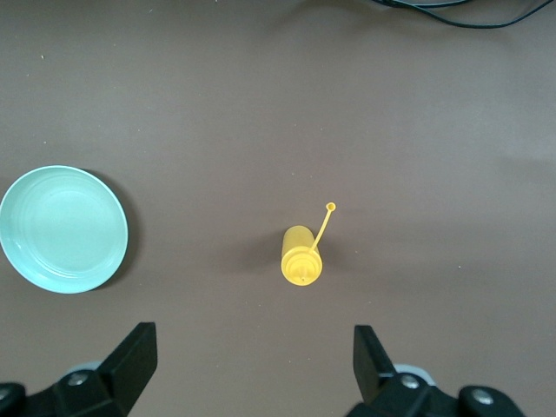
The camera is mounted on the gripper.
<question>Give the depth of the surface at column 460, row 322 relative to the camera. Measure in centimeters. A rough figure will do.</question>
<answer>Estimated at 54cm.</answer>
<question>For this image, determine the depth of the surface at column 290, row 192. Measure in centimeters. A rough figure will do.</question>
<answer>I'd say 52cm.</answer>
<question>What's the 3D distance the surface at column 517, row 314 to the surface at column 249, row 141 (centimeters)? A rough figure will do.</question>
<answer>Around 51cm, point to point.</answer>
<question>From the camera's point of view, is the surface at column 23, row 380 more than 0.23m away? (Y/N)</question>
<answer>Y</answer>
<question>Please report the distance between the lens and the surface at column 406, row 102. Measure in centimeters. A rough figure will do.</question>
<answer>About 50cm.</answer>
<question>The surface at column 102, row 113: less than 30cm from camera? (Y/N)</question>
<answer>N</answer>
